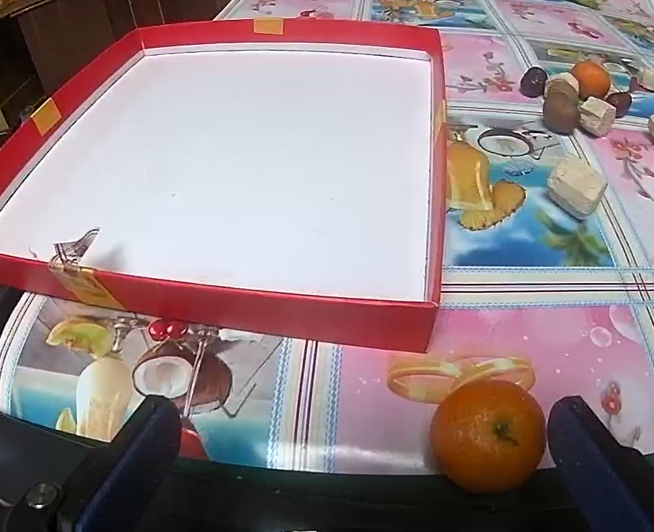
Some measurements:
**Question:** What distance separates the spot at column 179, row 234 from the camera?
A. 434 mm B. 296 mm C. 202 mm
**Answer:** C

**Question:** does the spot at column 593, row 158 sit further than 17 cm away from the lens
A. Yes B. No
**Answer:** A

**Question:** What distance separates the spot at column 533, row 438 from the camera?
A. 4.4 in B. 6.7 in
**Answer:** A

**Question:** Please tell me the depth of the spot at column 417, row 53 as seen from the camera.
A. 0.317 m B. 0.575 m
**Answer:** A

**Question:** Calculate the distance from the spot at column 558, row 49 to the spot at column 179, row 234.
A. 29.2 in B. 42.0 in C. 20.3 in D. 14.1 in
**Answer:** D

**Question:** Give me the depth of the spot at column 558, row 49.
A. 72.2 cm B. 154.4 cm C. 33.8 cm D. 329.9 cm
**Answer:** C

